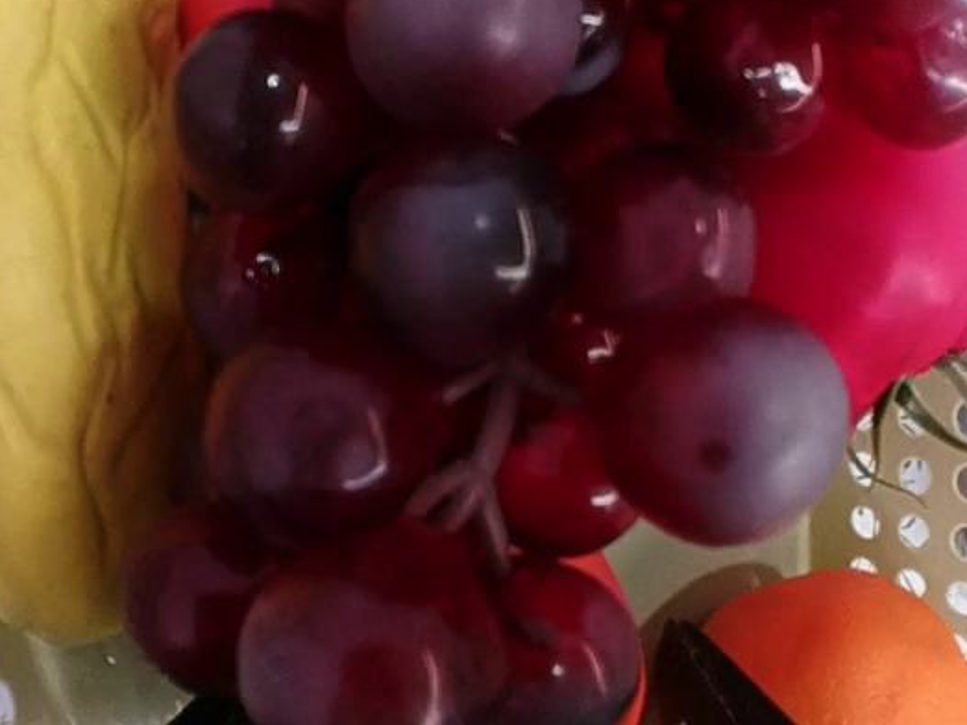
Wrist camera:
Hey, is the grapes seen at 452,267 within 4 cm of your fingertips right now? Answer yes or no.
no

